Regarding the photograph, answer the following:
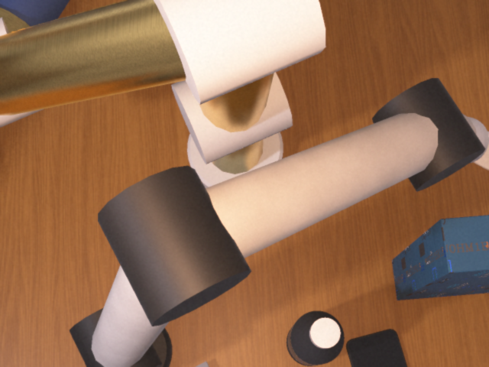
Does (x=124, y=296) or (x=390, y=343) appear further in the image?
(x=390, y=343)

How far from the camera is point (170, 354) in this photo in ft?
3.137

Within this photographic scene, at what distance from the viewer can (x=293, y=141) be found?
105.5 centimetres

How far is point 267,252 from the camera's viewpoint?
1016 millimetres

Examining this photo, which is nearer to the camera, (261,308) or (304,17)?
(304,17)

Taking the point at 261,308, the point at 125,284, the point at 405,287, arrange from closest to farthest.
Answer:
the point at 125,284
the point at 405,287
the point at 261,308

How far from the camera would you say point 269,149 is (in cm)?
101.6

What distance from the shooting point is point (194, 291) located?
0.473 metres

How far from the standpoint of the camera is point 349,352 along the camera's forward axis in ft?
3.198

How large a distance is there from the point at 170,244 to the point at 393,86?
0.670 m

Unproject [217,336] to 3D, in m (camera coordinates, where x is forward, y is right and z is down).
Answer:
(0.990, -0.036, 0.200)

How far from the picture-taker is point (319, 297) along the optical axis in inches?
39.41

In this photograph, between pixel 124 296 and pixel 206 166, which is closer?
pixel 124 296

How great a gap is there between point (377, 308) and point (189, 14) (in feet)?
1.892

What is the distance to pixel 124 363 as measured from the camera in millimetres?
781

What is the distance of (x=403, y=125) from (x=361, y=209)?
1.195 feet

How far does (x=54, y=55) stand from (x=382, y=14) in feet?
1.964

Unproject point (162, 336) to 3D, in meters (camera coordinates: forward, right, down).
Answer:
(0.956, -0.104, 0.194)

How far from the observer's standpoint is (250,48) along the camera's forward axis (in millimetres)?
559

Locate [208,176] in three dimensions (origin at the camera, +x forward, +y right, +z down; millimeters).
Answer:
(1008, -47, -10)

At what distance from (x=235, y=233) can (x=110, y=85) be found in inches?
7.99

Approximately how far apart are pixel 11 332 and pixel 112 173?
250 millimetres

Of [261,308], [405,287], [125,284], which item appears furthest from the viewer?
[261,308]
